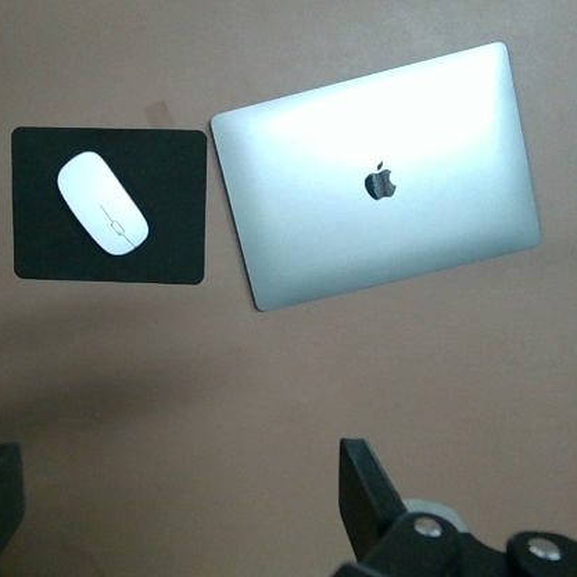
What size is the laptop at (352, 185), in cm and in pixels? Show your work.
True span ≈ 30.1 cm
Edge pixels: (234, 215), (523, 142)
Apparent span = √((523 − 234)² + (215 − 142)²) = 298 px
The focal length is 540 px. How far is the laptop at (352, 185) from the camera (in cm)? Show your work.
Distance from the camera = focal length × true span / apparent span = 540 × 30.1 / 298 = 54.5 cm
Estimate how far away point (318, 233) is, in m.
0.556
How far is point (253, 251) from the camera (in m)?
0.562
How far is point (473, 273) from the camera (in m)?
0.561
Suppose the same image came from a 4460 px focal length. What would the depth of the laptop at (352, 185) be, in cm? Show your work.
Distance from the camera = focal length × true span / apparent span = 4460 × 30.1 / 298 = 450.5 cm
